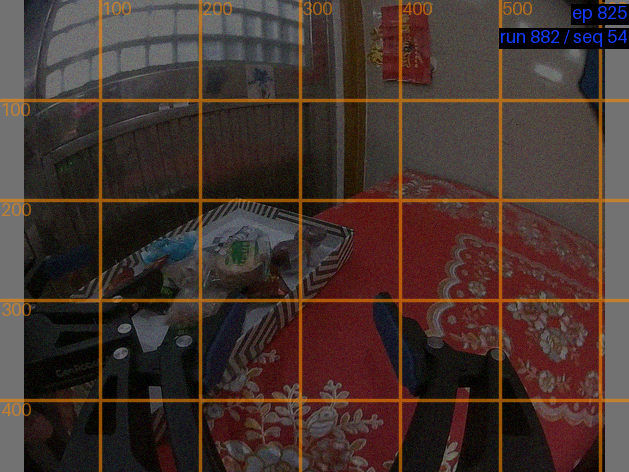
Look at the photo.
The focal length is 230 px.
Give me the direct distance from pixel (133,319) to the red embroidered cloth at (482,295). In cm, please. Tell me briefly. Close to 41.5 centimeters.
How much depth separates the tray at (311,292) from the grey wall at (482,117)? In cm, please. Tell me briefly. Roughly 23.3 centimeters.
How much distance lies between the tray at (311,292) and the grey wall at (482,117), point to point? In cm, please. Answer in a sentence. They're about 65.3 centimeters apart.
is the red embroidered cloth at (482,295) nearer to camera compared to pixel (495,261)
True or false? True
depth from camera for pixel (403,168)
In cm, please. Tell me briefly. Close to 70.0 centimeters.
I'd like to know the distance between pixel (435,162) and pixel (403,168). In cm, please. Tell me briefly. Just about 11.1 centimeters.
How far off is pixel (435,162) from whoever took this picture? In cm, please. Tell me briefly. Estimated at 62.2 centimeters.
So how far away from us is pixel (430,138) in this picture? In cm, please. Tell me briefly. 59.7 centimeters, roughly.
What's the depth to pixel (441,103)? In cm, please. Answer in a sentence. It's roughly 52.4 centimeters from the lens.
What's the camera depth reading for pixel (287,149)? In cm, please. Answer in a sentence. I'd say 56.2 centimeters.
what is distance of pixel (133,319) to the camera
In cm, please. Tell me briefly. Around 19.7 centimeters.
